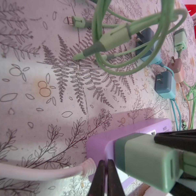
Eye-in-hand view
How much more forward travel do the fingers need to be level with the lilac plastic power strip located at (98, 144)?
about 0.016 meters
